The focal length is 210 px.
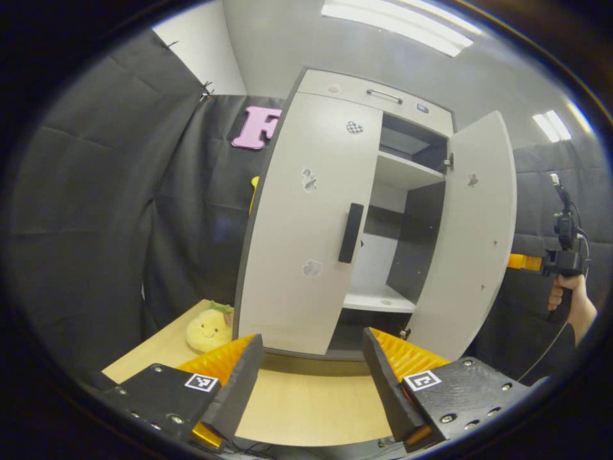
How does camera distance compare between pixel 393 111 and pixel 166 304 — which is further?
pixel 166 304

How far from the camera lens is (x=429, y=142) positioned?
603mm

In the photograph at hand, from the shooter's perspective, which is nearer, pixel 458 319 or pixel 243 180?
pixel 458 319

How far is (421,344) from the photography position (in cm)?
44.8

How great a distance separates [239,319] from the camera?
51.2cm

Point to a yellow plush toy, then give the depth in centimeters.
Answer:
(209, 327), 55.3 centimeters

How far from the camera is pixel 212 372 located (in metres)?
0.078

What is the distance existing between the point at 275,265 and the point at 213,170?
786 millimetres

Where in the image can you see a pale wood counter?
[312,409]

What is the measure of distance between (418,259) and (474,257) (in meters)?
0.286

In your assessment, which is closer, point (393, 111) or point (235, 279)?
point (393, 111)

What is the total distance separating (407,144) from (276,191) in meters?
0.613

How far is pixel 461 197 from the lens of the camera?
1.453 feet

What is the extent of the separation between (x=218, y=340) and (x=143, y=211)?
762 mm

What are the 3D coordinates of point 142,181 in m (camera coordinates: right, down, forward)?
(-0.795, -0.271, 0.721)

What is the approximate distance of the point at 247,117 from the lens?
3.286 feet

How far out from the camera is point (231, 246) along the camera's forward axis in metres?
1.010

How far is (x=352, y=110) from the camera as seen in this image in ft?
1.627

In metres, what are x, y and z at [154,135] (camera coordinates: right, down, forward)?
(-0.773, -0.547, 0.714)
